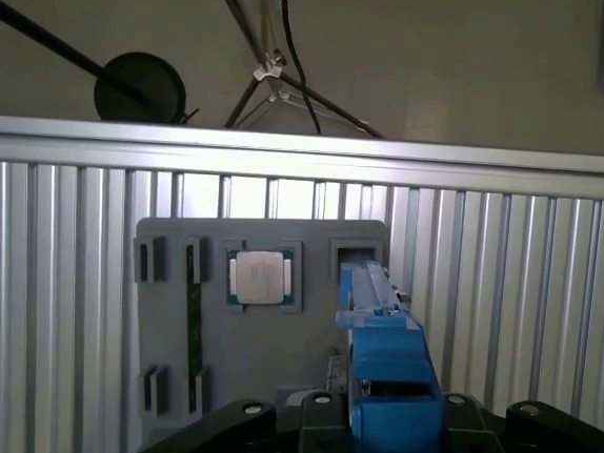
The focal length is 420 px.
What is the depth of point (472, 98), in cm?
114.7
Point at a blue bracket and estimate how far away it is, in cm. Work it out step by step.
Pixel: (396, 395)
Edge pixels: (350, 375), (431, 364)
Size in the image = √((431 - 350)² + (375 - 364)²) = 82 px
Real size ≈ 2.3 cm
Distance from the camera = focal length × real size / size in the image = 420 × 2.3 / 82 = 11.8 cm
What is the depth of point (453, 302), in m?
0.355
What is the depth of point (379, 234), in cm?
34.3
